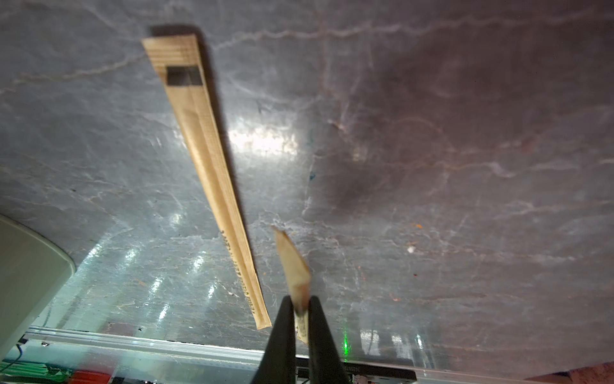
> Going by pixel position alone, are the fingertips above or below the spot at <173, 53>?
below
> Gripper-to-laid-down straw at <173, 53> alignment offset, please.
left by 0.038 m, up by 0.092 m
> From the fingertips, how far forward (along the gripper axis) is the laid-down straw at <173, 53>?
0.008 m
